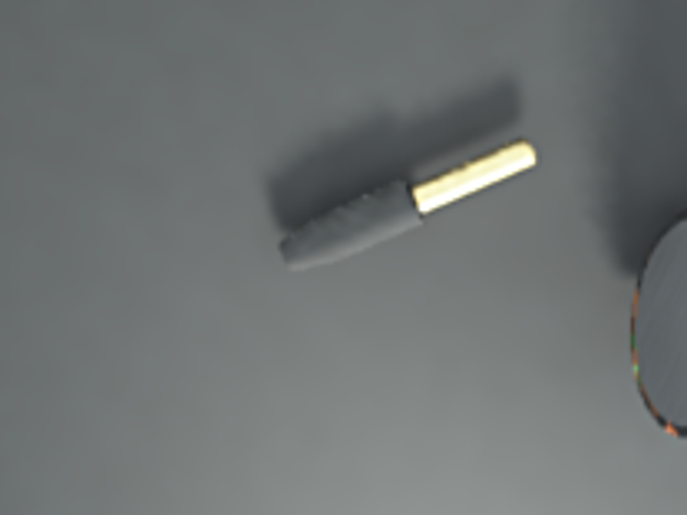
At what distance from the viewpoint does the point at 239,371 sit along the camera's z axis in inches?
7.52

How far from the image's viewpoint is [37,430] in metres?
0.193

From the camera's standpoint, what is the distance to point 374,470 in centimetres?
20.8

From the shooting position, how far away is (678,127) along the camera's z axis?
6.92 inches

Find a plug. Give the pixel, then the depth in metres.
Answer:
(394, 209), 0.169 metres

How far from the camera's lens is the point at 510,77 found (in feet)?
0.548
